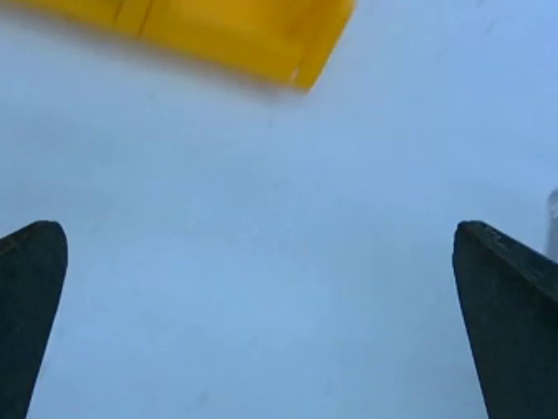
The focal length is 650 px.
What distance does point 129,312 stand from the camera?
1.249ft

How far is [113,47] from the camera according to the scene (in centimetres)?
40.6

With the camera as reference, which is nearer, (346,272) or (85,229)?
(85,229)

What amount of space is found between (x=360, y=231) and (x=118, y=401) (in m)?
0.197

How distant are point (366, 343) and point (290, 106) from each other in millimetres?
172

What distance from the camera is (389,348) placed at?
1.486 ft

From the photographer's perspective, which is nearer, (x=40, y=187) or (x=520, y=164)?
(x=40, y=187)

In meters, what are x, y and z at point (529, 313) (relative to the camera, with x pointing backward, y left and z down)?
(-0.106, -0.041, 0.017)

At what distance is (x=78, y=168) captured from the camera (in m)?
0.383

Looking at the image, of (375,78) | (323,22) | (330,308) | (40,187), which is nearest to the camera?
(40,187)

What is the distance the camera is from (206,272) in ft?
1.331

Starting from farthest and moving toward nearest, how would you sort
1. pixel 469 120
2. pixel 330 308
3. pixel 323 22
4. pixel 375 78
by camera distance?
pixel 469 120
pixel 375 78
pixel 330 308
pixel 323 22

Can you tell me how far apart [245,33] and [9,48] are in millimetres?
141

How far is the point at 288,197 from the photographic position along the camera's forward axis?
441 mm

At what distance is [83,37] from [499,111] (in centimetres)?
34.5

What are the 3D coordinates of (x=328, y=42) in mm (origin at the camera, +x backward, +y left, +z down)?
(-408, -32, -107)

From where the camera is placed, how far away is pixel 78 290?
370mm

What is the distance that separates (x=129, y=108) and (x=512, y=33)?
36.4cm

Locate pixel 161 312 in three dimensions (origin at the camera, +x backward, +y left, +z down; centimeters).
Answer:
(-38.9, 7.0, 6.0)

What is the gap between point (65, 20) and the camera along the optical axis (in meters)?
0.394

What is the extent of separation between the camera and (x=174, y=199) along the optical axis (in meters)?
0.406

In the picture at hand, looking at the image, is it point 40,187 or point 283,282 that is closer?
point 40,187

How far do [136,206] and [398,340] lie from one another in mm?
203
